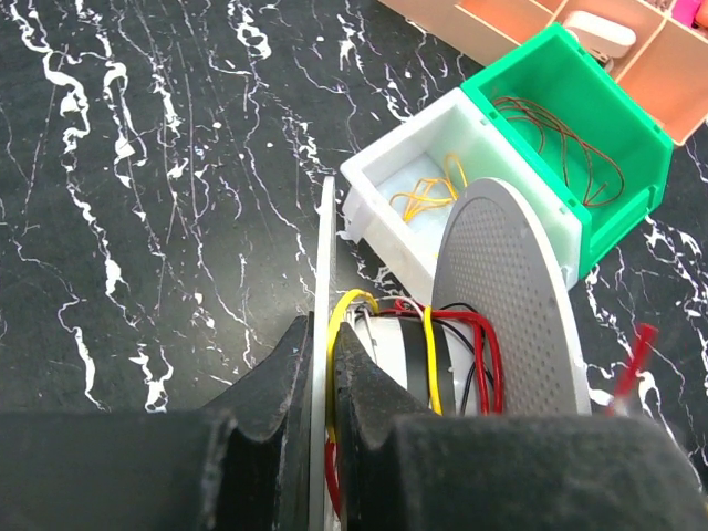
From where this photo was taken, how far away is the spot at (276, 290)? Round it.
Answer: 38 centimeters.
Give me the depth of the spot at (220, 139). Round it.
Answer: 41 centimeters.
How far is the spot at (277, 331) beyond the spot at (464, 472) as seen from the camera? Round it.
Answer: 34 centimeters.
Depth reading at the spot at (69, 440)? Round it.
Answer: 3 centimeters.
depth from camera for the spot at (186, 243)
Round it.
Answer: 38 centimeters.
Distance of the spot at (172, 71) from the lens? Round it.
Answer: 42 centimeters.
